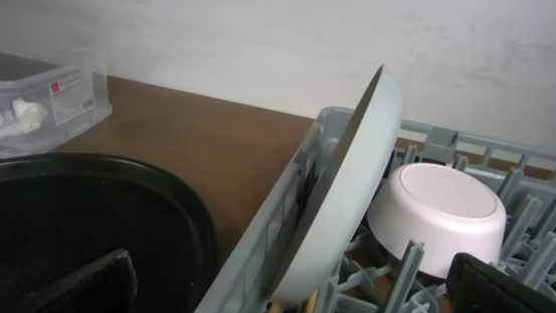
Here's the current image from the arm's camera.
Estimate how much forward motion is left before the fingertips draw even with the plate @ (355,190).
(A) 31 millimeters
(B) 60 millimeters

(B) 60 millimeters

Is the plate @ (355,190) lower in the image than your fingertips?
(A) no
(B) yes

(A) no

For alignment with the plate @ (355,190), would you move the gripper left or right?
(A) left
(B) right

(B) right

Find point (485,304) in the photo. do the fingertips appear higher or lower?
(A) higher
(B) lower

(A) higher

